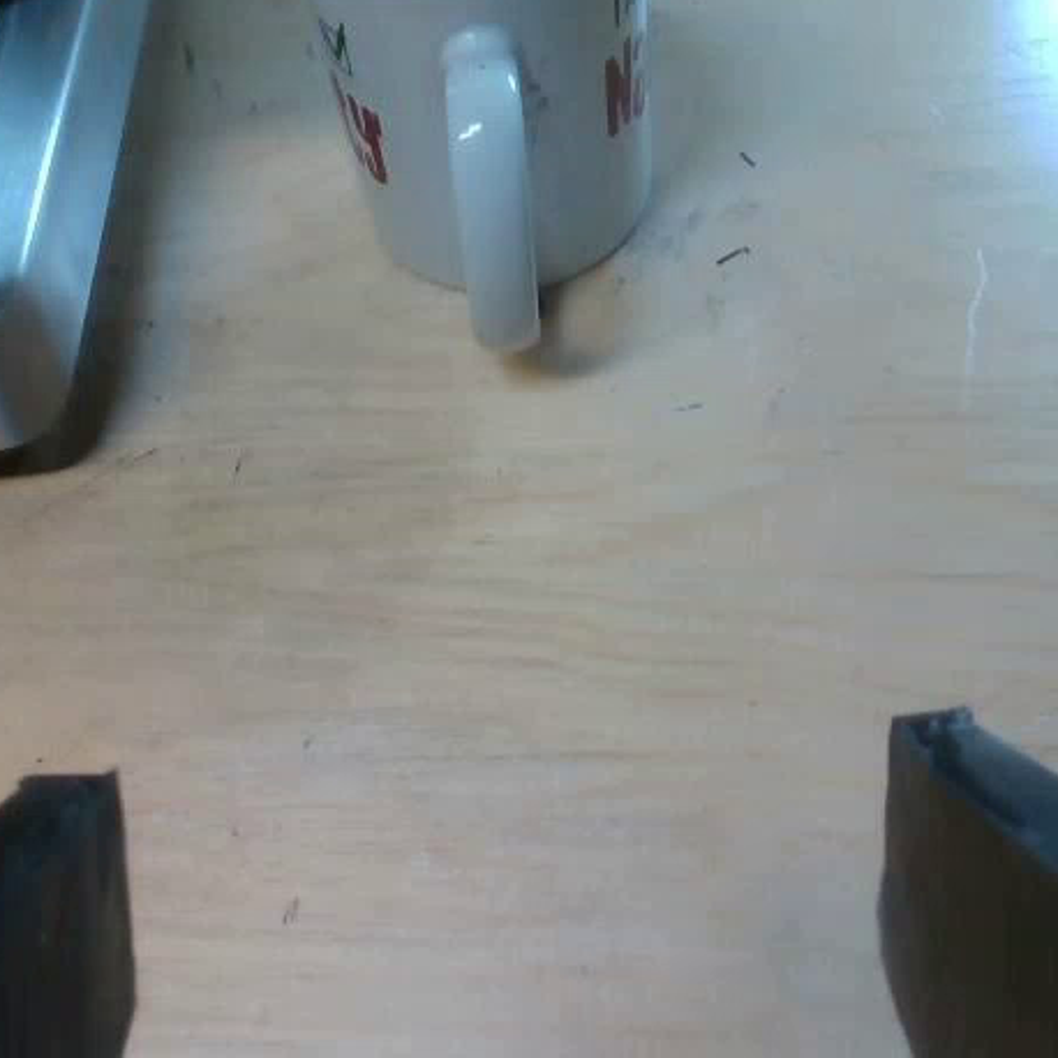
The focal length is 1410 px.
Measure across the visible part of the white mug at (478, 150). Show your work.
Physical span: about 7.6 cm
Edge pixels: (352, 150), (650, 150)
Apparent span = 650 - 352 = 298 px
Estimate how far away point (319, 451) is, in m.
0.35
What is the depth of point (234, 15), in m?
0.46
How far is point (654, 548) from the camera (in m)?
0.32
